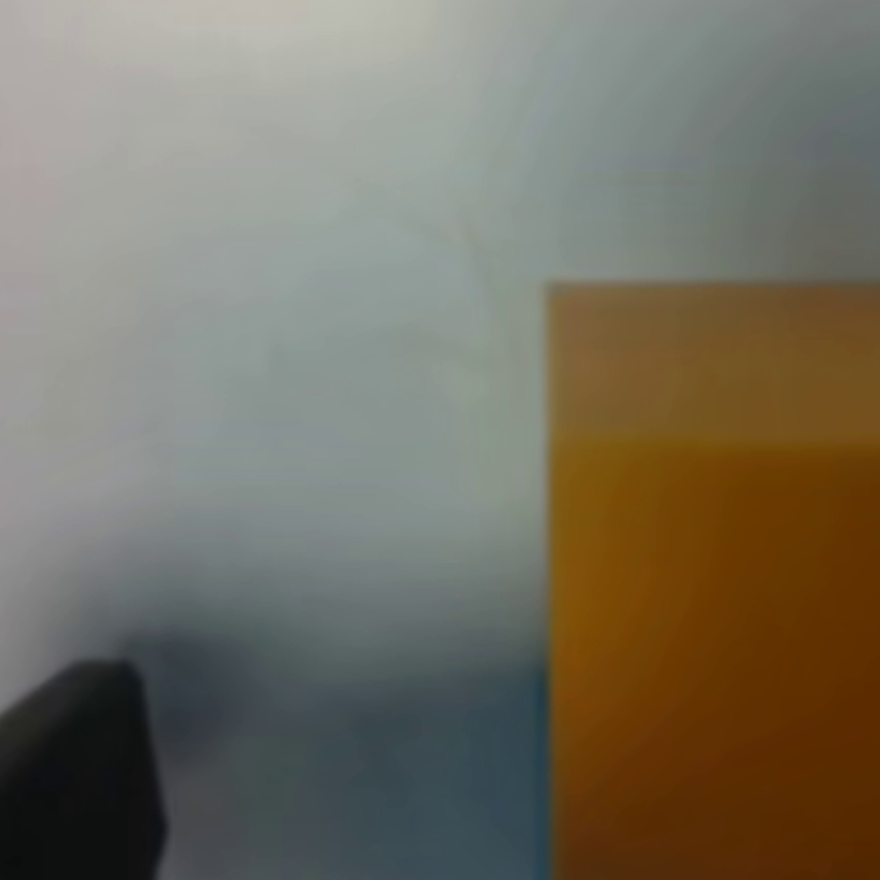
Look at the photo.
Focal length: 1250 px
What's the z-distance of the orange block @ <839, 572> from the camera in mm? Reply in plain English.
The orange block @ <839, 572> sits 86 mm from the camera.
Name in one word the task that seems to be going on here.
Grasping
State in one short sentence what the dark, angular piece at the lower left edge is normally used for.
It looks like a gripper finger, which is normally used for grasping and holding objects.
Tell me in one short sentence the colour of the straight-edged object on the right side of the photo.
It is orange-brown, with a paler band along the top.
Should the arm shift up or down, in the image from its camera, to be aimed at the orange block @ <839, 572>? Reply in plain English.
To point right at the orange block @ <839, 572>, the image-frame shift for the gripper is up.
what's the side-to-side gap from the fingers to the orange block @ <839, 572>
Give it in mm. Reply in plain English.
The sideways correction needed to align the end effector with the orange block @ <839, 572> is 15 mm right.
